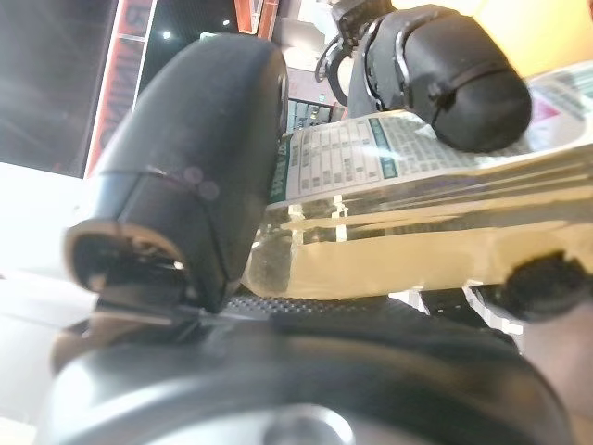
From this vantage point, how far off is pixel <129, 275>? 0.055 metres
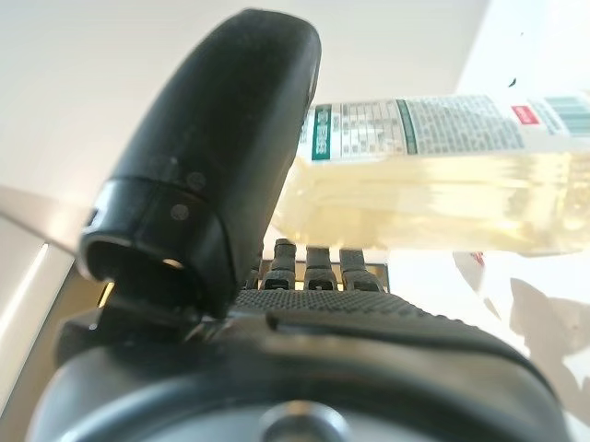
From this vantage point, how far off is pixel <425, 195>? 0.117 metres
